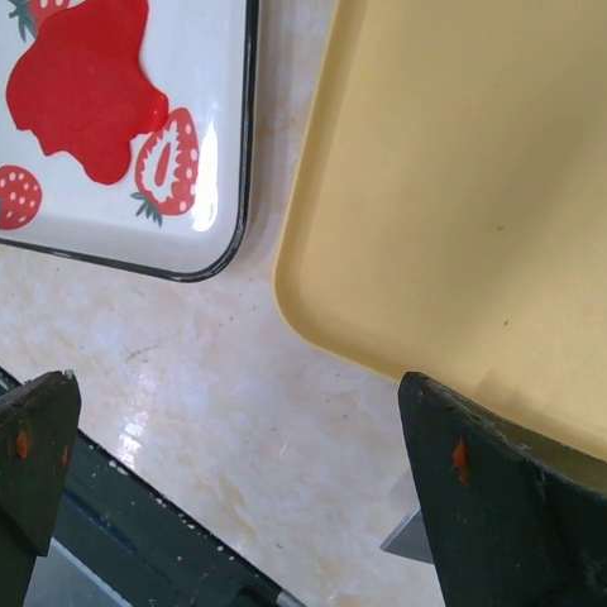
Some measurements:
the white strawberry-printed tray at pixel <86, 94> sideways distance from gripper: Left by 9.3 cm.
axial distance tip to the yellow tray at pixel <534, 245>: 9.1 cm.
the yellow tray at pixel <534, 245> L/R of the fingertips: Right.
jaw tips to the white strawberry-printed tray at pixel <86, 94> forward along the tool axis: 22.8 cm.
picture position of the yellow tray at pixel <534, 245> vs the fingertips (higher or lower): Higher.
